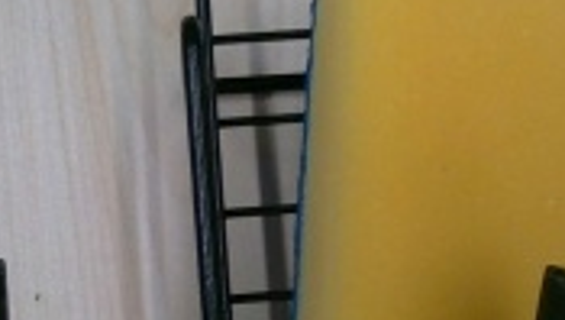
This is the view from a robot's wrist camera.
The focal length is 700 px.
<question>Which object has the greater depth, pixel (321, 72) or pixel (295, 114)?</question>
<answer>Pixel (295, 114).</answer>
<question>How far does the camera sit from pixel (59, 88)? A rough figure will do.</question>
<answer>~17 cm.</answer>
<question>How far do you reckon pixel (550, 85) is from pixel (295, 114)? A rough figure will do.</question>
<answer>~7 cm.</answer>
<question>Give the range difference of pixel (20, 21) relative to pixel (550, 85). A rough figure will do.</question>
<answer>~6 cm.</answer>
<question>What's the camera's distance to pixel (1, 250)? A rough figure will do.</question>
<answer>~16 cm.</answer>
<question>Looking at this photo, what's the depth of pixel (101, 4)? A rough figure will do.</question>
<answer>~18 cm.</answer>
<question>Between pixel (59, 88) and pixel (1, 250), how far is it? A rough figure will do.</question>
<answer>~4 cm.</answer>
